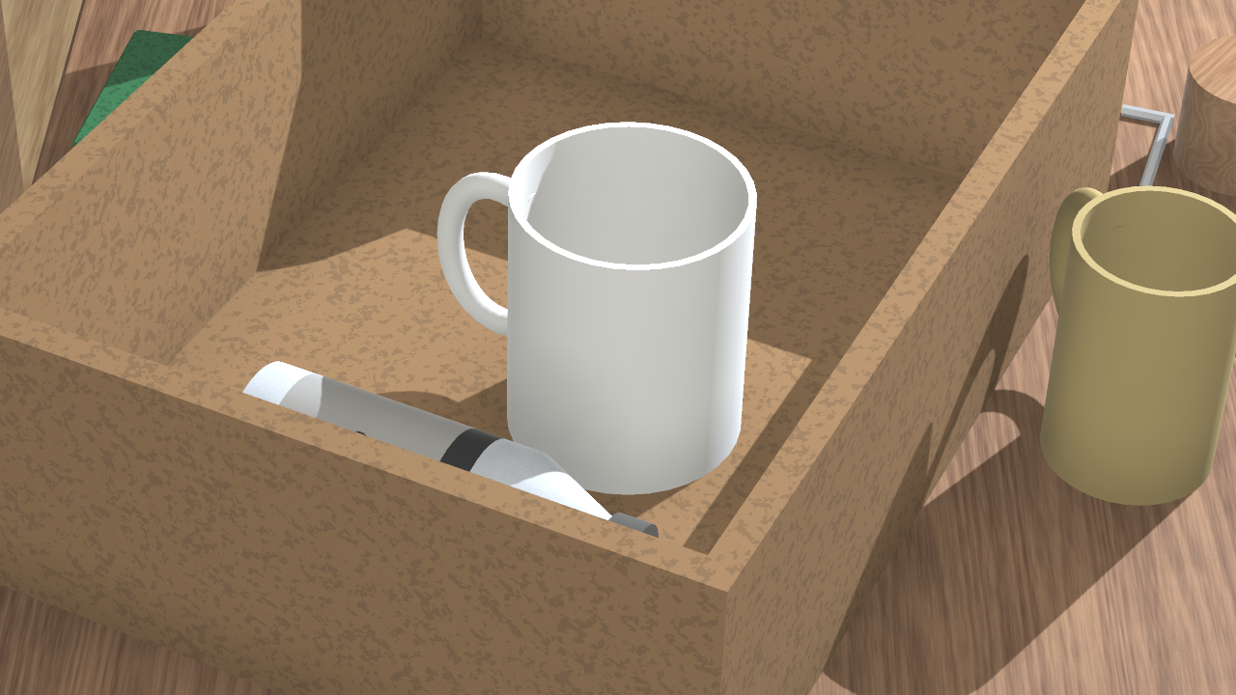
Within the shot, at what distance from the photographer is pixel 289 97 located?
1192mm

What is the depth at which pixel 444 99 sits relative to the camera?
1310mm

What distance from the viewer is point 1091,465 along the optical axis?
3.671ft

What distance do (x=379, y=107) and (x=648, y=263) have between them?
176 mm

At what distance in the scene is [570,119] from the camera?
130.1 cm

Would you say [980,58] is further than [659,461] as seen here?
Yes

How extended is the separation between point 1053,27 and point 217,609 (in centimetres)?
42.2

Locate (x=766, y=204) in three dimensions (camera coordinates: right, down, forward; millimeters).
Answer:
(62, -60, 1258)

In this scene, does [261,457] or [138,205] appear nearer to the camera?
[261,457]

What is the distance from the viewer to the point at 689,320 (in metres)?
1.071

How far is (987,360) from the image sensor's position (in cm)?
114.6

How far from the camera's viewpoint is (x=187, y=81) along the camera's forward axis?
1.113 m

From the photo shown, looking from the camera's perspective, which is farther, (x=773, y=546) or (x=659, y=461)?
(x=659, y=461)

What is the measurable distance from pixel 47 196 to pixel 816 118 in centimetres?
37.3

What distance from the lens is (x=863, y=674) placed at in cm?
105.2

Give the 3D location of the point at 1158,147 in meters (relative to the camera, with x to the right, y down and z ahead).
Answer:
(0.231, -0.086, 1.295)

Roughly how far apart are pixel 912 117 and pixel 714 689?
1.312 feet
